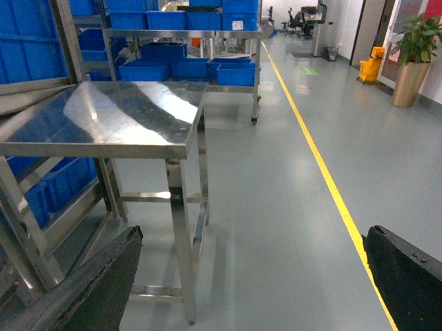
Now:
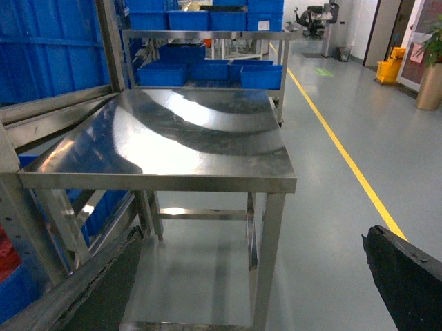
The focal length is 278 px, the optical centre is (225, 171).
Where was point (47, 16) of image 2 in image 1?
[0, 14]
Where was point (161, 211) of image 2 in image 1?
[124, 194]
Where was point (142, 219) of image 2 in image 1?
[107, 202]
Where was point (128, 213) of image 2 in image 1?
[92, 195]
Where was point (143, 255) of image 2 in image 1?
[108, 235]
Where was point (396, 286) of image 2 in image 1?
on the gripper
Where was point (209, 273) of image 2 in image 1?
[166, 250]
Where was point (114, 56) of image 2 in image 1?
[70, 51]
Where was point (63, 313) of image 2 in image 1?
on the gripper
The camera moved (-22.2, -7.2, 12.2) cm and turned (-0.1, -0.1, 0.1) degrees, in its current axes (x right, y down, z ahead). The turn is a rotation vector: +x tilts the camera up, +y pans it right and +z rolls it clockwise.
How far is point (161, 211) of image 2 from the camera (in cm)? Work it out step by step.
Match in image 1: (124, 194)
Lens distortion: small
Without the rotation = (124, 194) rotated by (0.1, 0.1, -0.1) degrees = (125, 194)
Disparity in x = 125 − 161 = -36 px
Pixels from centre = 125 − 225 = -100 px
Depth = (focal length × move right − pixels from centre × move ahead) / disparity = (278 × (-22.2) − (-100) × 12.2) / (-36) = (-6171.6 − (-1220)) / (-36) = -4951.6 / (-36) = 137.5 cm
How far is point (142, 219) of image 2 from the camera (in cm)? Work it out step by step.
Match in image 1: (107, 202)
Lens distortion: small
Without the rotation = (107, 202) rotated by (0.1, 0.1, -0.1) degrees = (108, 202)
Disparity in x = 108 − 142 = -34 px
Pixels from centre = 108 − 225 = -117 px
Depth = (focal length × move right − pixels from centre × move ahead) / disparity = (278 × (-22.2) − (-117) × 12.2) / (-34) = (-6171.6 − (-1427.4)) / (-34) = -4744.2 / (-34) = 139.5 cm
